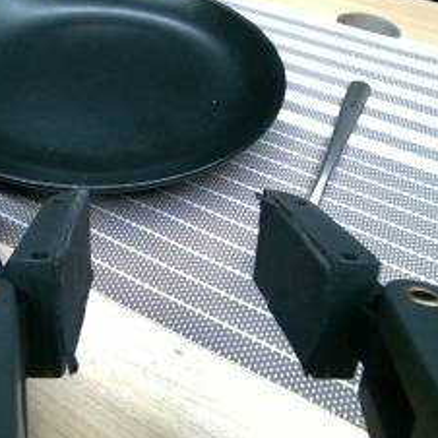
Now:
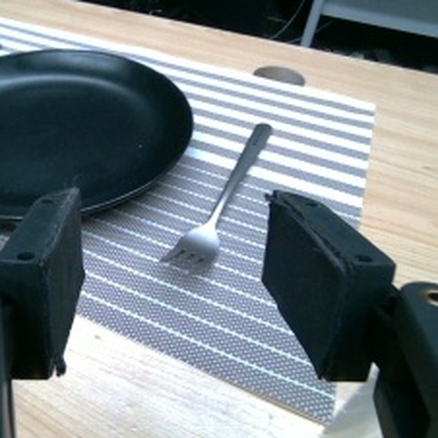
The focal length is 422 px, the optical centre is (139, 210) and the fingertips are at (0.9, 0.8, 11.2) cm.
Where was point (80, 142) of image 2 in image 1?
[139, 92]
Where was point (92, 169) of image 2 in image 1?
[157, 127]
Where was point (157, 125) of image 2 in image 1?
[235, 76]
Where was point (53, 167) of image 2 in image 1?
[108, 122]
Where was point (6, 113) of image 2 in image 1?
[46, 51]
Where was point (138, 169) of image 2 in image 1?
[215, 130]
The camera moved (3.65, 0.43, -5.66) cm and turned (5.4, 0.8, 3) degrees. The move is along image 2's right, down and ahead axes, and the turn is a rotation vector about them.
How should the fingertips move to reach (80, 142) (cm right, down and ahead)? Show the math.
In image 1: (139, 92)
Lens distortion: small
Corrected for the turn = (139, 92) rotated by (-5.4, -0.8, -3) degrees = (128, 134)
Disparity in x = 128 - 80 = 48 px
Pixels from centre = 128 - 139 = -11 px
Depth = (focal length · move right - pixels from centre · move ahead) / disparity = (422 · 3.65 - (-11) · (-5.66)) / 48 = (1540.3 - 62.26) / 48 = 1478.04 / 48 = 30.8 cm
Right of the camera = (x - centre x) · depth / focal length = (80 - 139) · 30.8 / 422 = -4.3 cm
Down from the camera = (y - centre y) · depth / focal length = (142 - 210) · 30.8 / 422 = -5.0 cm
From the fingertips = (right, down, depth) - fingertips = (-4.3, -5.0, 30.8) - (0.9, 0.8, 11.2) = (-5.2, -5.8, 19.6) cm
Between the fingers? no
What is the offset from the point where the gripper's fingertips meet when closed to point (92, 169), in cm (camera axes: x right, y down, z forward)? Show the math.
In image 1: (157, 127)
Lens distortion: small
Corrected for the turn = (157, 127) rotated by (-5.4, -0.8, -3) degrees = (148, 167)
Disparity in x = 148 - 92 = 56 px
Pixels from centre = 148 - 139 = 9 px
Depth = (focal length · move right - pixels from centre · move ahead) / disparity = (422 · 3.65 - 9 · (-5.66)) / 56 = (1540.3 - (-50.94)) / 56 = 1591.24 / 56 = 28.4 cm
Right of the camera = (x - centre x) · depth / focal length = (92 - 139) · 28.4 / 422 = -3.2 cm
Down from the camera = (y - centre y) · depth / focal length = (169 - 210) · 28.4 / 422 = -2.8 cm
From the fingertips = (right, down, depth) - fingertips = (-3.2, -2.8, 28.4) - (0.9, 0.8, 11.2) = (-4.1, -3.6, 17.2) cm
Between the fingers? no
